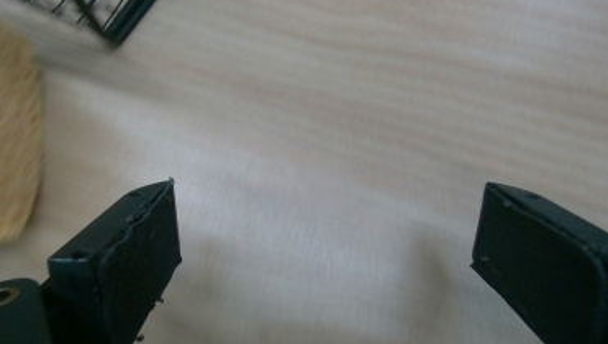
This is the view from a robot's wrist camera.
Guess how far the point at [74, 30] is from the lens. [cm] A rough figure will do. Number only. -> 15
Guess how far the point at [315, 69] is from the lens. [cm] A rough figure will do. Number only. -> 14
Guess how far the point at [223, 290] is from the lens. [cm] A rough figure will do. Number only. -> 11
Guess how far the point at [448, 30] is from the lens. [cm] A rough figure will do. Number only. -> 15
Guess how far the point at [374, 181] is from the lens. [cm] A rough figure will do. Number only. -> 12
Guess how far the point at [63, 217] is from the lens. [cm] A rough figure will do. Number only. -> 12
